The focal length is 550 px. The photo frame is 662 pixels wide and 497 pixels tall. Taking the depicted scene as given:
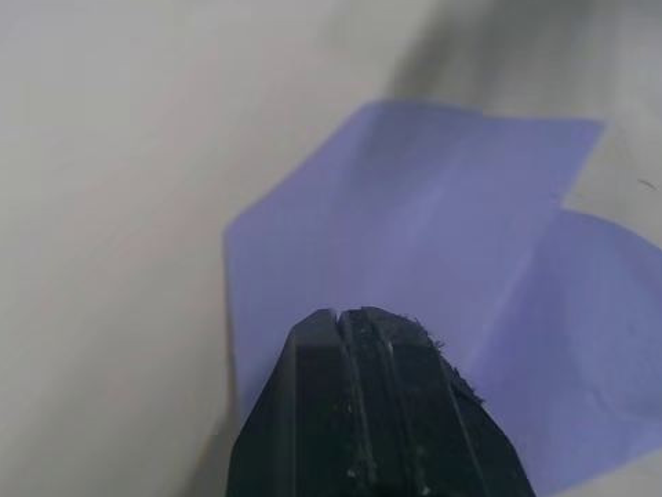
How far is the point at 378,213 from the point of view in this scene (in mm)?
133

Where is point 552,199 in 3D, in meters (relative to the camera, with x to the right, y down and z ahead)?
(0.055, -0.012, 0.139)

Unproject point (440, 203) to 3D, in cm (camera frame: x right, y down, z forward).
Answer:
(2.7, -1.1, 13.6)

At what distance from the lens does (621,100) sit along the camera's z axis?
19.6 centimetres

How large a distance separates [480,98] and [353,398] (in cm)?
14.8

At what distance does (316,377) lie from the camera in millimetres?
66

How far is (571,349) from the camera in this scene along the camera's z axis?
0.348 feet

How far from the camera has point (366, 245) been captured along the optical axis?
4.93 inches

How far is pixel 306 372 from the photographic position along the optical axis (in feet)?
0.220

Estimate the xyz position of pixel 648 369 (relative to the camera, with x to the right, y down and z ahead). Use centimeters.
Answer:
(6.3, 2.4, 10.8)

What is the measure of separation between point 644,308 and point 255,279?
8.4cm

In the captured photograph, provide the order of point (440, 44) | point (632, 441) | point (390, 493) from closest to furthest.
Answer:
point (390, 493)
point (632, 441)
point (440, 44)

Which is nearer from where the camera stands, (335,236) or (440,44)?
(335,236)

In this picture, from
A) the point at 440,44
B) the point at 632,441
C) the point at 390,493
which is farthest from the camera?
the point at 440,44

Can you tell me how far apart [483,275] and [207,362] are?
61 mm

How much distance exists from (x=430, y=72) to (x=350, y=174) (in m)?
0.071

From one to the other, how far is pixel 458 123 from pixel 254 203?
6.9 cm

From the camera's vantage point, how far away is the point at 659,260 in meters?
0.134

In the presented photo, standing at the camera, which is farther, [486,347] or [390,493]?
[486,347]

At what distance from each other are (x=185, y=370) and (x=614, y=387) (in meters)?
0.082

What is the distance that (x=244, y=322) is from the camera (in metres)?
0.109

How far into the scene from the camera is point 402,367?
0.068m

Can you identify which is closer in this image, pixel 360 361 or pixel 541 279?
pixel 360 361
